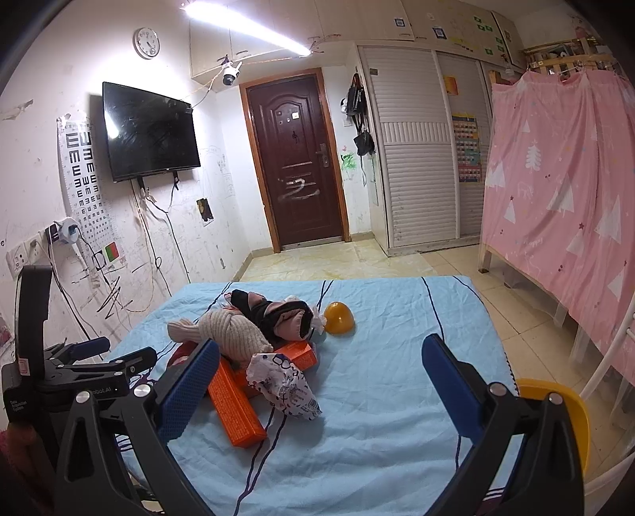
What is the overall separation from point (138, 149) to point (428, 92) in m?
2.23

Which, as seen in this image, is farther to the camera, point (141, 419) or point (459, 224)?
point (459, 224)

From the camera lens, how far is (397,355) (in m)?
0.25

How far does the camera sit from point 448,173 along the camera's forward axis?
1.88 m

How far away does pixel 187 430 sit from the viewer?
7.07 inches

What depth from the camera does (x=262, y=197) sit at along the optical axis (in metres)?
2.56

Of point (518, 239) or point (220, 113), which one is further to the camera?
point (220, 113)

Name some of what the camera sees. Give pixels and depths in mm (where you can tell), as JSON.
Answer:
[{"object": "crumpled patterned wrapper", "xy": [284, 385], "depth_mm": 181}, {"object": "orange bowl-like dome", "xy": [338, 317], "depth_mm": 299}, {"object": "yellow bin", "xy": [578, 416]}, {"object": "pink curtain", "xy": [556, 198]}, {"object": "orange box", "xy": [234, 405], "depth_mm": 181}]

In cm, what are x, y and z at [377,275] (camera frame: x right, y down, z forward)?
(48.3, 3.2, 197.2)

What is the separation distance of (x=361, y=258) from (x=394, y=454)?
2.21m

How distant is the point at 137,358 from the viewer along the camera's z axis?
155mm

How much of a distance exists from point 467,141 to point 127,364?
2.62m

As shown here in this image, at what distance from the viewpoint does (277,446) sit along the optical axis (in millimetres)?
164

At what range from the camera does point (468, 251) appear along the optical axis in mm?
2030

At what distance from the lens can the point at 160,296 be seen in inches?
44.63

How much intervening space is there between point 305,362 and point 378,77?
7.280ft

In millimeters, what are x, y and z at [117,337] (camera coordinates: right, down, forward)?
(-873, 286, 761)

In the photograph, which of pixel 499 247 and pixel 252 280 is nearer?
pixel 499 247
